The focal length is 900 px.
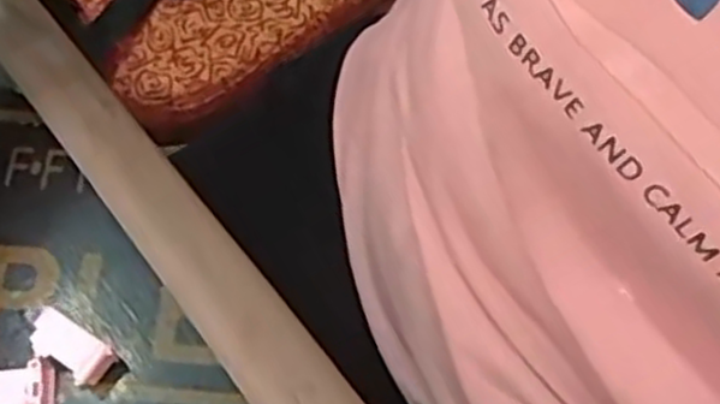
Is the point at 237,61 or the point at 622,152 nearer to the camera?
the point at 622,152

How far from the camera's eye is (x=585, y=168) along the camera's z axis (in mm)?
228

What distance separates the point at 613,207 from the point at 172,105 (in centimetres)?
46.8

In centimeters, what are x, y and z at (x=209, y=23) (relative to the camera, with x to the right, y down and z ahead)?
(-11.2, -13.4, 66.8)

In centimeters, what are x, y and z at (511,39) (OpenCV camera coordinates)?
(3.7, -4.0, 22.4)

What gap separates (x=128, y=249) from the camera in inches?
12.66

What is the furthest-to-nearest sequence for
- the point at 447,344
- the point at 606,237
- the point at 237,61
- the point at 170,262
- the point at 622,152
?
the point at 237,61
the point at 447,344
the point at 170,262
the point at 606,237
the point at 622,152

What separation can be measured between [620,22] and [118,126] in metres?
0.199

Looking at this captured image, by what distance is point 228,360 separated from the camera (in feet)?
0.999

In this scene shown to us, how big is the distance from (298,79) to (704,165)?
1.736 ft

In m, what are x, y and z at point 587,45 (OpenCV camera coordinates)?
(0.052, -0.036, 0.207)

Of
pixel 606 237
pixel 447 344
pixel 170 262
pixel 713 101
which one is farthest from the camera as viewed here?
pixel 447 344

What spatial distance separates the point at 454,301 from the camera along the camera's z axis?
0.352 metres

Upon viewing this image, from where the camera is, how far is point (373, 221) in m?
0.408

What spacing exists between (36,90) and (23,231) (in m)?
0.054

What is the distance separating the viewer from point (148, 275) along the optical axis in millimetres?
316

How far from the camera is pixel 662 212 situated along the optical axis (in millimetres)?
216

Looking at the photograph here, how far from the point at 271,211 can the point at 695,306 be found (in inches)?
13.83

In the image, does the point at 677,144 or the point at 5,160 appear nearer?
the point at 677,144

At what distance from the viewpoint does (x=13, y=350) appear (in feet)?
1.011

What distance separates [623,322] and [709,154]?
0.080 m

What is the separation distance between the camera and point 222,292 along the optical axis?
30.9 cm
